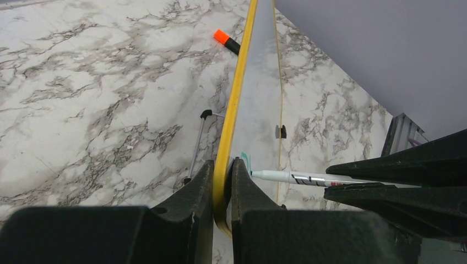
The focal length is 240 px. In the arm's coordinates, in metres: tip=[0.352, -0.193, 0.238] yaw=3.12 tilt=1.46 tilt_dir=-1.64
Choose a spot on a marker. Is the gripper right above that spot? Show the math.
Marker: pixel (320, 180)
Where the gripper would land: (224, 164)
Gap right in the image ≈ 0.079 m
Gap up in the image ≈ 0.004 m
Image right, in the arm's axes = (cos(yaw), sin(yaw)) = (cos(3.12), sin(3.12)) = (-1.000, 0.022)
Image up, in the arm's axes = (-sin(yaw), cos(yaw)) = (-0.022, -1.000)
Move = gap right * image right + gap up * image up = 0.079 * (-1.000, 0.022) + 0.004 * (-0.022, -1.000) = (-0.079, -0.002) m
New position = tip + move = (0.352, -0.193) + (-0.079, -0.002) = (0.273, -0.195) m
Distance to move = sqrt((-0.079)^2 + (-0.002)^2) = 0.079 m
Lined up (within 0.02 m)? 0.079 >= 0.02, so no
